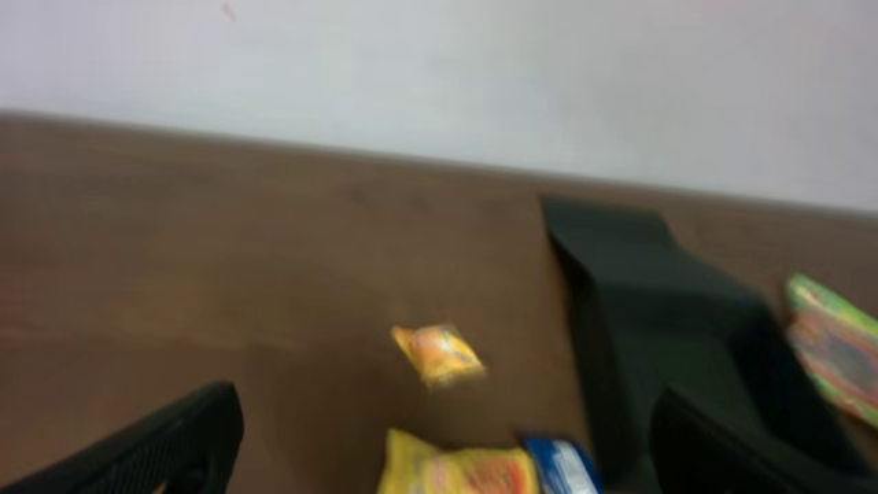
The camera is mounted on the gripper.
Input: How far is the blue packet seen at (565, 468) in front of your fingers, counting only the direction they point (mm)? Digits only.
Output: 186
Input: How far is the yellow packet seen at (434, 347) in front of your fingers, counting only the direction they point (mm)? Digits only.
Output: 259
Input: The blue packet seen at (565, 468) is on the left or the right of the end effector?
Output: right
Input: Sideways move to line up with the yellow packet seen at (434, 347), please. Use mm. Digits only. Use signs: + is right.
Output: -8
Input: How far above or below the gripper's pointing line is the blue packet seen at (565, 468) in the wrist camera image (mm)? Digits only. Count down as positive.
Output: 263
